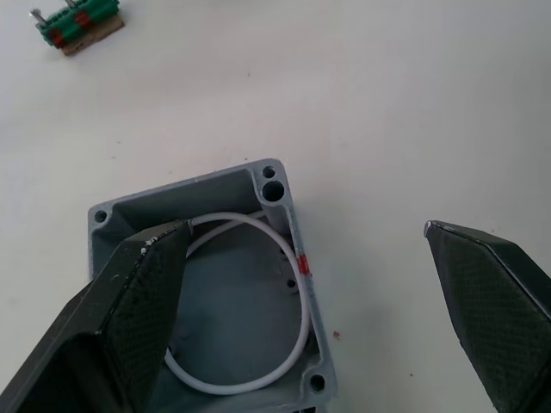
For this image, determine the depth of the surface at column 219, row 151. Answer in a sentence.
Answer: It's about 183 millimeters away.
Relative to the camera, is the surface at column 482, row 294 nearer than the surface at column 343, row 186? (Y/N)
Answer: Y
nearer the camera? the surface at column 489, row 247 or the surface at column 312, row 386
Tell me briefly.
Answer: Going with the surface at column 489, row 247.
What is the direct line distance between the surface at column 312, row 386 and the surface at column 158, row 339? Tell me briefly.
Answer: About 56 millimeters, straight-line.
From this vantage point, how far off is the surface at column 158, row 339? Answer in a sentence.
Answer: It's about 72 millimeters away.
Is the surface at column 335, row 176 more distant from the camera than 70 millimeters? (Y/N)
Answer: Y
